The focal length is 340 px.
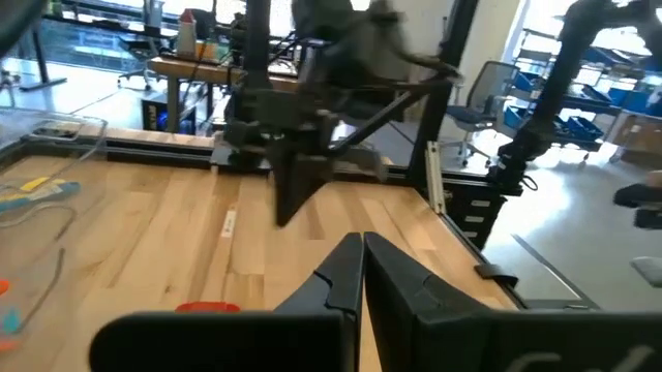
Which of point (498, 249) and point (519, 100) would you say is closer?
point (498, 249)

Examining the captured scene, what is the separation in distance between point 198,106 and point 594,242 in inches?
129.92

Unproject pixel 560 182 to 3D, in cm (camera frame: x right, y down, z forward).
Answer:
(262.8, -8.0, 384.4)

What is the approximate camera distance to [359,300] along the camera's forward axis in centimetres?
6.4

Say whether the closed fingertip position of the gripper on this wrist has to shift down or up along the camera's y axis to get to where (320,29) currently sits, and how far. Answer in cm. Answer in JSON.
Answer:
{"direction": "up", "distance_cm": 18.3}

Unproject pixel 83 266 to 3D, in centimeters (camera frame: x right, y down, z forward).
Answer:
(-27.5, 8.5, 36.5)

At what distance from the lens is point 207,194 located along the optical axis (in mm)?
555

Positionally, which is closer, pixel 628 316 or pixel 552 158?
pixel 628 316

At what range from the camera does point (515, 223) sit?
266.2 cm

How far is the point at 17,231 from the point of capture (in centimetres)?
39.6

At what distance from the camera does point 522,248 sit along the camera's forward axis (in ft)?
7.587

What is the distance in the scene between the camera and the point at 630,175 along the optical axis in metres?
4.598

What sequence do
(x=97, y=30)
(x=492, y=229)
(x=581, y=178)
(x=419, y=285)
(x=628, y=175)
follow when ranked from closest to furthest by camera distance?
(x=419, y=285)
(x=492, y=229)
(x=97, y=30)
(x=581, y=178)
(x=628, y=175)

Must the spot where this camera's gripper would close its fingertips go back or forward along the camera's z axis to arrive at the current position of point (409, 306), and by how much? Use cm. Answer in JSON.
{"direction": "back", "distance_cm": 4.8}

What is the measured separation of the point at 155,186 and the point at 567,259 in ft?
8.527

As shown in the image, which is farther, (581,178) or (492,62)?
(581,178)

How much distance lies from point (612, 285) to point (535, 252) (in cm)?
45.0

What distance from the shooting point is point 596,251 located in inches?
96.35

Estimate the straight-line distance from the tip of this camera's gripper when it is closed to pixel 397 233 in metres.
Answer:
0.451

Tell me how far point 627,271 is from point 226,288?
9.418 ft

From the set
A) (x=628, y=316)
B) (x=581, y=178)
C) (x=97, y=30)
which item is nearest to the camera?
(x=628, y=316)

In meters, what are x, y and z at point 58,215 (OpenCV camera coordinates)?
(-0.361, 0.034, 0.435)

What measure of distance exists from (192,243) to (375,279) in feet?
1.322

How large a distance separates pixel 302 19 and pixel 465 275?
1.294 ft

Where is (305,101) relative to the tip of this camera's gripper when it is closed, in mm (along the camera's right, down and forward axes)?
(-35, -98, 194)

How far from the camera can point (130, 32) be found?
10.999 ft

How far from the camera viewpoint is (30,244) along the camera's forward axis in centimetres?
38.0
